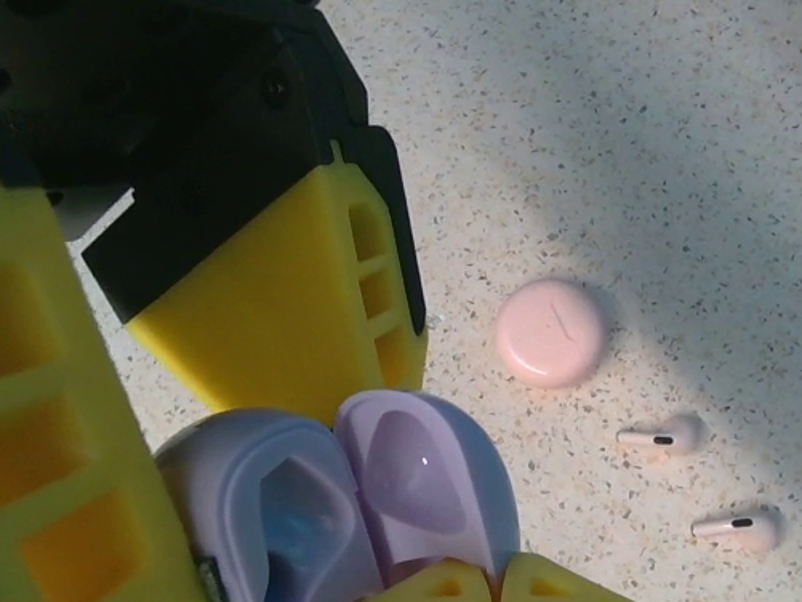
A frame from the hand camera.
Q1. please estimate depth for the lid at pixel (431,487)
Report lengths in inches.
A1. roughly 3.5 in

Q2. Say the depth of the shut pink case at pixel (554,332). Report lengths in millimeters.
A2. roughly 270 mm

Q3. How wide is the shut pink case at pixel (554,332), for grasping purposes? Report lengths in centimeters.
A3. roughly 4.7 cm

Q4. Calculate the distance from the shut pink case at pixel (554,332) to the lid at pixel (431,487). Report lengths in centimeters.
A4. roughly 18.8 cm

